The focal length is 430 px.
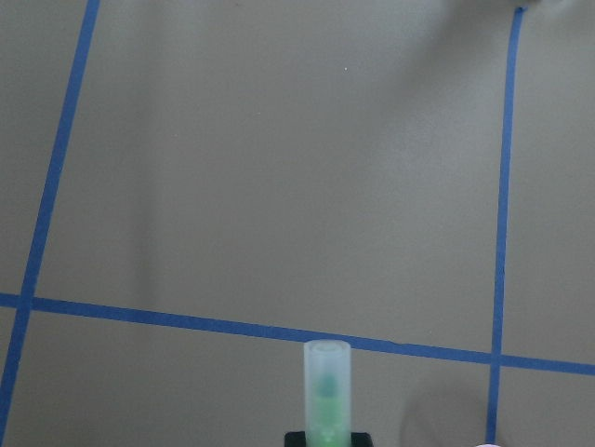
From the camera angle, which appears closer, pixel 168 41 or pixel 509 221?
pixel 168 41

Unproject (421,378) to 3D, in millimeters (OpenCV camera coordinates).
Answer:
(110, 135, 382)

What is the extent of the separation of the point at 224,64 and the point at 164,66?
0.171ft

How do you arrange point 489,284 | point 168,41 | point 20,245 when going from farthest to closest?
point 489,284, point 168,41, point 20,245

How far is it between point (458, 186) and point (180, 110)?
26.5 centimetres

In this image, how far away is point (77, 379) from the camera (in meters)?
0.334

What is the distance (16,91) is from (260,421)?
13.22 inches

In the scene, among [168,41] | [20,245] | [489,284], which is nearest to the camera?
[20,245]

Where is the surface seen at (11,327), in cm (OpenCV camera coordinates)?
(-22.0, 7.8, 33.0)

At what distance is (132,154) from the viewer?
362 mm

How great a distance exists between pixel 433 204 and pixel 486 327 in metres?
0.123

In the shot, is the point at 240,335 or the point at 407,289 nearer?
the point at 240,335

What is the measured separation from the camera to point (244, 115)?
0.382 m

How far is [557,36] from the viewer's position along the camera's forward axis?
450 mm

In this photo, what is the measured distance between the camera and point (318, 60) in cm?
40.1

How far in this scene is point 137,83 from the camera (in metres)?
0.369

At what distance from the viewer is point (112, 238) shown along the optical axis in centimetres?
35.1

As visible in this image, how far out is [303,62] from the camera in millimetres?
398

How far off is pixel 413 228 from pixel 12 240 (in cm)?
33.6

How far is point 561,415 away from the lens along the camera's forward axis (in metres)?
0.401

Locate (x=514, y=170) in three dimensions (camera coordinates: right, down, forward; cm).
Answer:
(21.3, -5.3, 42.3)

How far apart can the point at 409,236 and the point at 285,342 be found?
0.147m
